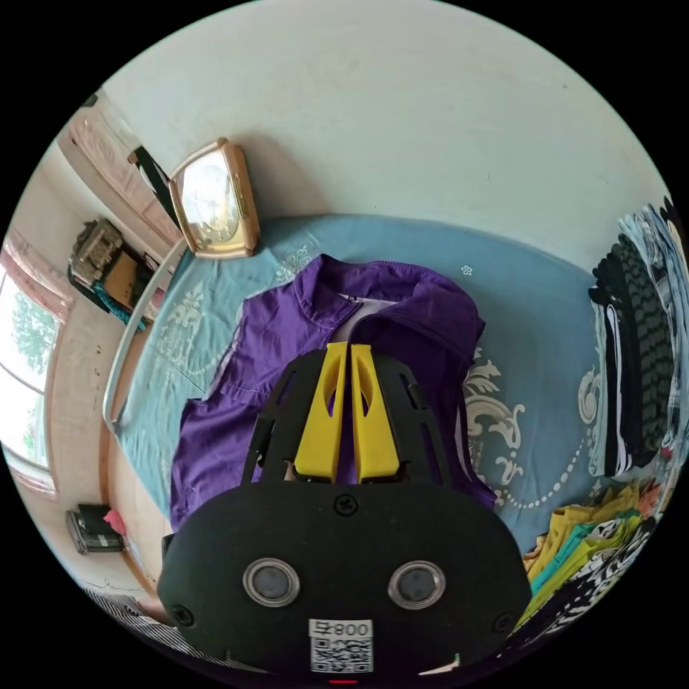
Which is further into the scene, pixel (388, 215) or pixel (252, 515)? pixel (388, 215)
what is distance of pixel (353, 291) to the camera approx. 41.5 cm
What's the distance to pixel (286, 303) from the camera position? approx. 43.5 cm
